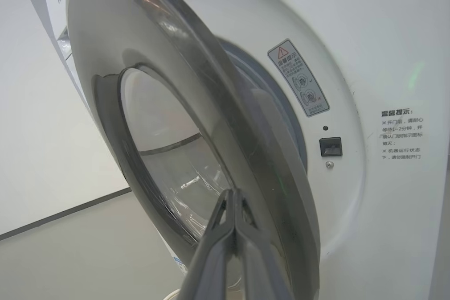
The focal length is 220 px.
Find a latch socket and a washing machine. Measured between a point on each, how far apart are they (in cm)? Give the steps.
Latch socket: pixel (329, 146), depth ≈ 21.9 cm
Washing machine: pixel (396, 213), depth ≈ 19.5 cm
Difference in the image plane ≈ 8.0 cm
Depth difference = 21.9 − 19.5 = 2.4 cm
Distance = √(difference in the image plane² + depth difference²) = √(8.0² + 2.4²) = 8.4 cm
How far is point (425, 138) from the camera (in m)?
0.157
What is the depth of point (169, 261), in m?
0.836
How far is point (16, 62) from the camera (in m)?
1.308
